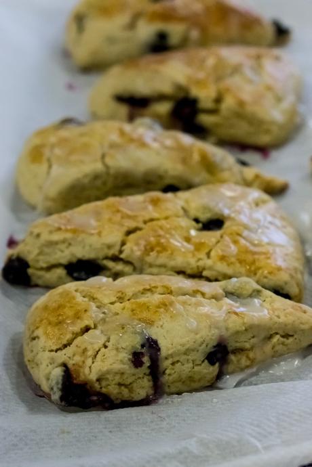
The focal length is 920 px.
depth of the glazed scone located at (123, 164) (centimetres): 38.1
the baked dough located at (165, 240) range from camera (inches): 13.5
